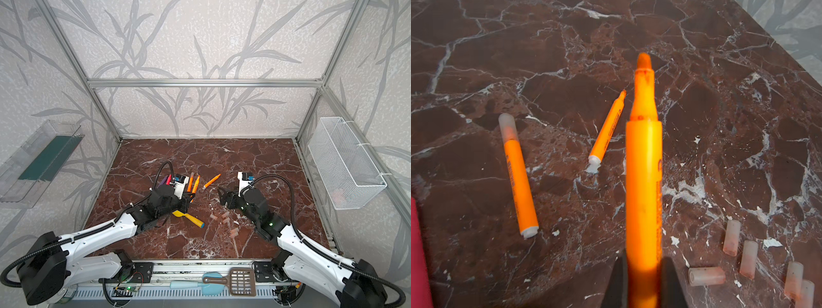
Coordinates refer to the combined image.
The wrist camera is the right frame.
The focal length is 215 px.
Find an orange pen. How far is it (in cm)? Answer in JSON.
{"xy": [643, 173], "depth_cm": 8.3}
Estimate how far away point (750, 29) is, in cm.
54.5
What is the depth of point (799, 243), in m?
0.284
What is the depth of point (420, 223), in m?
0.191
